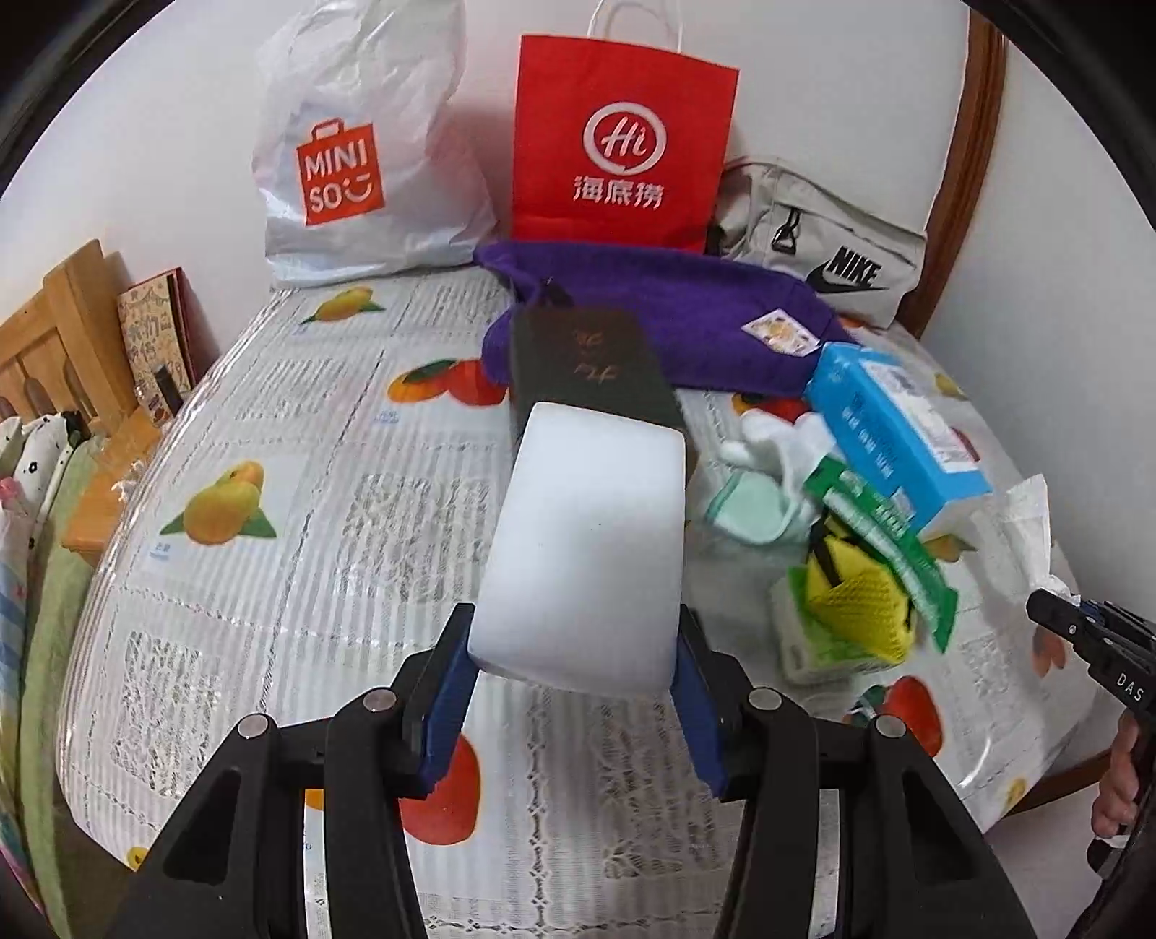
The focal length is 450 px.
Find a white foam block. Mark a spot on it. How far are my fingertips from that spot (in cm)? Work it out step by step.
Where the fingertips would meet: pixel (569, 617), depth ≈ 13.1 cm
White foam block: pixel (579, 594), depth ≈ 10.7 cm
Ahead = object depth - fingertip depth = 10.7 - 13.1 = -2.4 cm
Right of the fingertips ≈ 0.2 cm
Down from the fingertips ≈ -1.2 cm
Straight-line distance = √(ahead² + right² + down²) = √((-2.4)² + 0.2² + (-1.2)²) = 2.7 cm
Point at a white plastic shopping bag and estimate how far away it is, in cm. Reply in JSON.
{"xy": [367, 180], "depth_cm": 28.6}
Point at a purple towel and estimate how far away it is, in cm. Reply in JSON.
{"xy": [692, 305], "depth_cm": 40.3}
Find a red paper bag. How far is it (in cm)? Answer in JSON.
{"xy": [620, 128], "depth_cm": 33.0}
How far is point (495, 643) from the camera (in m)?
0.100
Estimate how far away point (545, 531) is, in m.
0.113
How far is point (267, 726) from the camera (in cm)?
6.0
